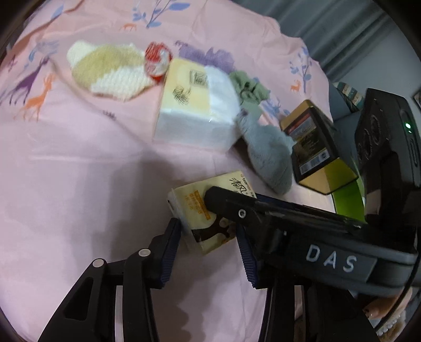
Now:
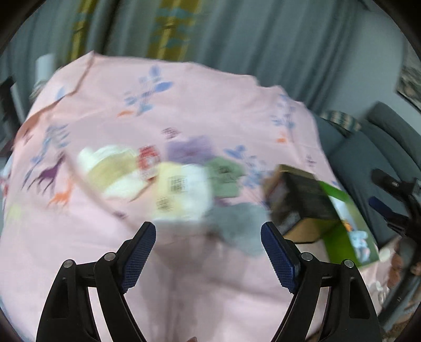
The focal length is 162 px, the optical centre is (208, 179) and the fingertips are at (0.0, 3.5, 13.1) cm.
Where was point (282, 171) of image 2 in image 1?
[306, 106]
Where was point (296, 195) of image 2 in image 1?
[324, 132]
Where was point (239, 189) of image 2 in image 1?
[261, 112]
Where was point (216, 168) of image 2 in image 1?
[237, 82]
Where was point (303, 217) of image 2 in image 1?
[332, 155]
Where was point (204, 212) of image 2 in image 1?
[232, 115]
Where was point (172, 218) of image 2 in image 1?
[191, 113]
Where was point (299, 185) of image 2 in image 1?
[326, 123]
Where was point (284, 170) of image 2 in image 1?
[309, 105]
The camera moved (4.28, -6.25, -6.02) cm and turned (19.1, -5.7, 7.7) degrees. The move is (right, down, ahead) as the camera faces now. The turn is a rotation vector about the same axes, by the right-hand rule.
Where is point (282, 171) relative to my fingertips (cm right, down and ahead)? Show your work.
Same point in image 1: (306, 106)
Lens distortion: too large to triangulate
Depth ≈ 31.2 cm
Right of the camera ≈ 15.5 cm
Down from the camera ≈ -1.8 cm
From the fingertips = (right, down, depth) - fingertips = (15.5, -1.8, 31.2) - (0.0, 3.5, 13.1) = (15.5, -5.3, 18.1) cm
Between the fingers? no
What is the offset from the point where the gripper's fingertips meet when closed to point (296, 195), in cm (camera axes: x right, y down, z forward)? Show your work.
Same point in image 1: (324, 132)
Lens distortion: too large to triangulate
Depth ≈ 26.0 cm
Right of the camera ≈ 15.9 cm
Down from the camera ≈ 2.8 cm
From the fingertips = (right, down, depth) - fingertips = (15.9, 2.8, 26.0) - (0.0, 3.5, 13.1) = (15.9, -0.7, 12.9) cm
Between the fingers? no
